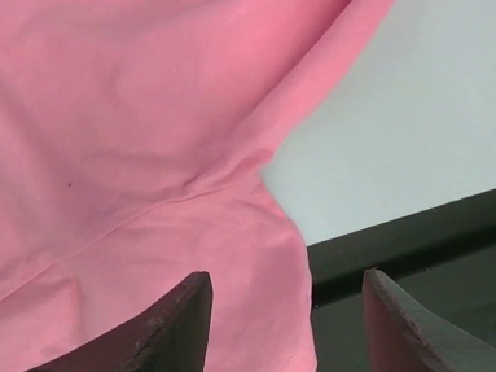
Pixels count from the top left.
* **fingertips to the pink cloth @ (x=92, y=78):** 0.172 m
